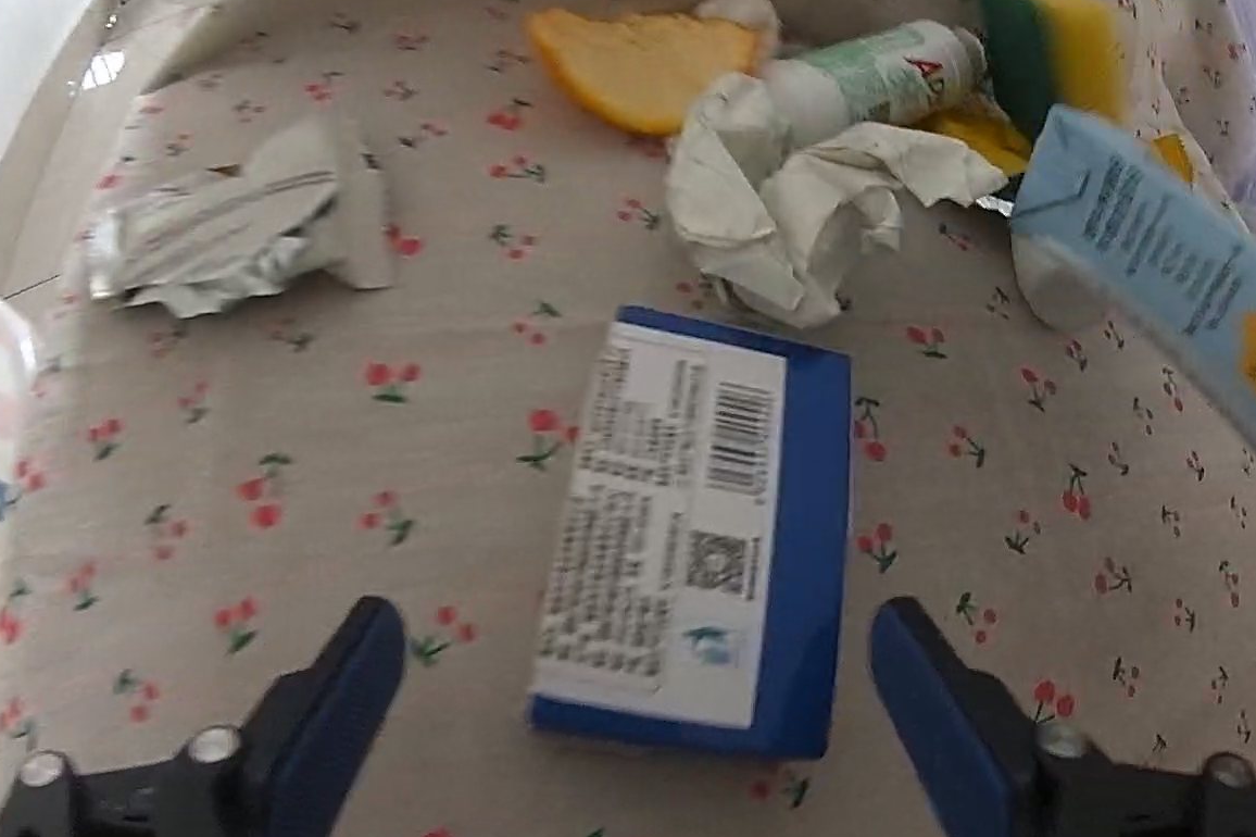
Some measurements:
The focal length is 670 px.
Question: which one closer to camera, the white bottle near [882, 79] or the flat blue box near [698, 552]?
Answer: the flat blue box

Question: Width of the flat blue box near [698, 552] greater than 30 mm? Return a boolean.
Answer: true

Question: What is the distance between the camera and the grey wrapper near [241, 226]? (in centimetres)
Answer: 14.8 cm

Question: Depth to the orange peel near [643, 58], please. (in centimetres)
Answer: 19.7 cm

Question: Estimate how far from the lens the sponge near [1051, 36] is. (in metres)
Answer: 0.160 m

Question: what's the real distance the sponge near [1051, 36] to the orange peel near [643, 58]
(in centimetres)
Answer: 13.9 cm

